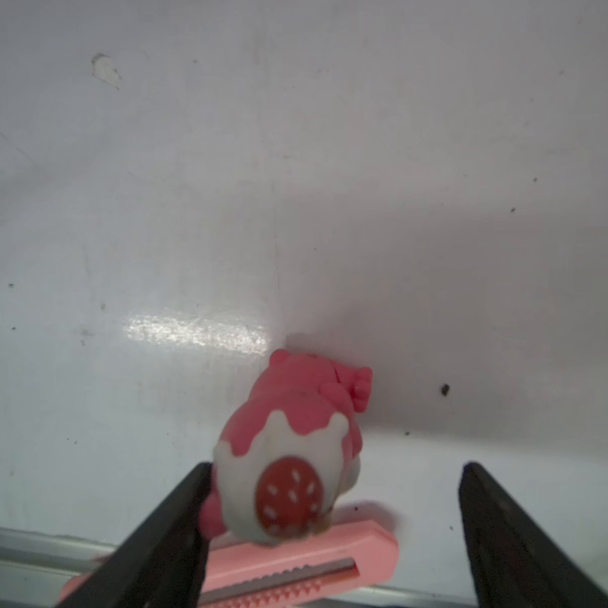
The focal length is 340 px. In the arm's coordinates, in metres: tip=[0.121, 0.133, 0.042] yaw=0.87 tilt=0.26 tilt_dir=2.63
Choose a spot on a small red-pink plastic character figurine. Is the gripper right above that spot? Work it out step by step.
Small red-pink plastic character figurine: at (289, 446)
Going straight down, the gripper lands at: (343, 414)
Gap right in the picture ≈ -0.010 m
Gap up in the picture ≈ 0.026 m (measured parallel to the ground, though from here the point appears below the landing spot)
Picture right, in the arm's axes = (cos(yaw), sin(yaw)) = (cos(0.87), sin(0.87)) = (0.645, 0.764)
Picture up, in the arm's axes = (-sin(yaw), cos(yaw)) = (-0.764, 0.645)
Move = gap right × picture right + gap up × picture up = -0.010 × (0.645, 0.764) + 0.026 × (-0.764, 0.645) = (-0.026, 0.009) m
Goal = tip + move = (0.121, 0.133) + (-0.026, 0.009) = (0.095, 0.142) m
Length of the move = √((-0.026)² + 0.009²) = 0.028 m
Lined up (within 0.02 m)? 0.028 ≥ 0.02, so no
